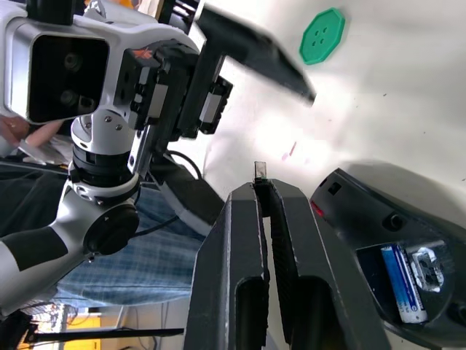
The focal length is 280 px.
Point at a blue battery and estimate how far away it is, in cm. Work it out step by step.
Location: (411, 310)
Edges: (392, 288), (414, 280)
Span in the image = sqrt((414 - 392)**2 + (288 - 280)**2) = 23 px
Physical span ~ 1.1 cm
Depth = focal length * physical span / span in the image = 280 * 1.1 / 23 = 13.4 cm
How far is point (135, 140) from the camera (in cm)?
16.9
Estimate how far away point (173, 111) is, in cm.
16.0
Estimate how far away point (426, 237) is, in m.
0.13
